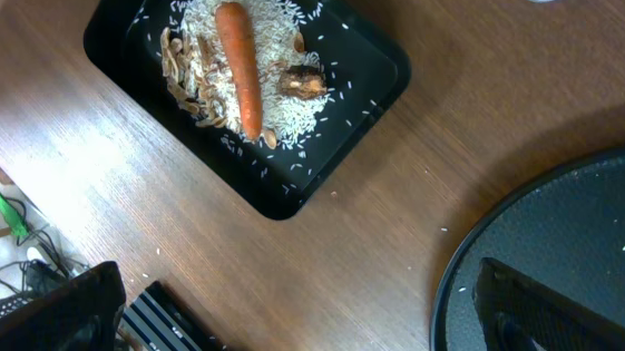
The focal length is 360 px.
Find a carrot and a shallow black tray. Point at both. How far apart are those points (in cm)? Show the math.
Carrot: at (232, 18), depth ~ 31.8 cm
Shallow black tray: at (134, 15), depth ~ 37.2 cm
Offset across the image ~ 11.5 cm
Depth offset = 37.2 - 31.8 = 5.4 cm
Distance = sqrt(offset across the image**2 + depth offset**2) = sqrt(11.5**2 + 5.4**2) = 12.7 cm
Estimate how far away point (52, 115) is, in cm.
42.3
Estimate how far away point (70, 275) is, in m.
1.617
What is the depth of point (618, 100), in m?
0.284
